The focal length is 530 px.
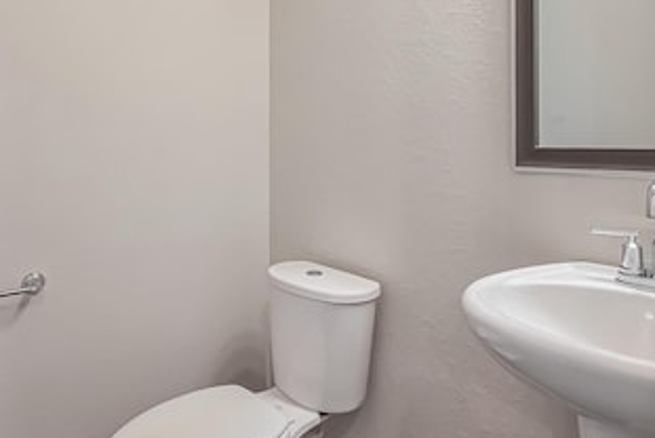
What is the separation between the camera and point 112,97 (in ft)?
4.72

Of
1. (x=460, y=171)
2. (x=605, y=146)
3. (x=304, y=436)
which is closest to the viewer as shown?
(x=605, y=146)

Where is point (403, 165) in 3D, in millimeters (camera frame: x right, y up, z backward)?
(191, 150, -1393)

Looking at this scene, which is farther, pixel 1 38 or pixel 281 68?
pixel 281 68

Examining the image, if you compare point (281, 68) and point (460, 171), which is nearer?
point (460, 171)

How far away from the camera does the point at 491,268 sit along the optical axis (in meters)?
1.25

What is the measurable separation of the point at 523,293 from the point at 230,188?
1030mm

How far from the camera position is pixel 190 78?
1583 millimetres

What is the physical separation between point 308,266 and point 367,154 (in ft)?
1.23

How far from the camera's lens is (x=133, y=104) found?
58.3 inches

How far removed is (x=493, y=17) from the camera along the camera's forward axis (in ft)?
3.81

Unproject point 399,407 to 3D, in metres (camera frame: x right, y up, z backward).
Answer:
(0.18, -0.48, -1.52)

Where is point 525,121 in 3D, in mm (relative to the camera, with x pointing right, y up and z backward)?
(416, 218, -1149)

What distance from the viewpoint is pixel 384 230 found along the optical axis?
1.47m

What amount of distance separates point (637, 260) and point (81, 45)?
54.3 inches

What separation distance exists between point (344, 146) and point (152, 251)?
66 centimetres

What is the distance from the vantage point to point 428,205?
1.36 m

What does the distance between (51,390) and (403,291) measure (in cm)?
99

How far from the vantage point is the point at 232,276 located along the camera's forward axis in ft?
5.88

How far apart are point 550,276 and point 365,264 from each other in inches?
23.7

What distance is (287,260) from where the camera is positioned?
180 cm

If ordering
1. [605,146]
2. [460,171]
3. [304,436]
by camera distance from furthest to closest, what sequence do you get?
1. [304,436]
2. [460,171]
3. [605,146]
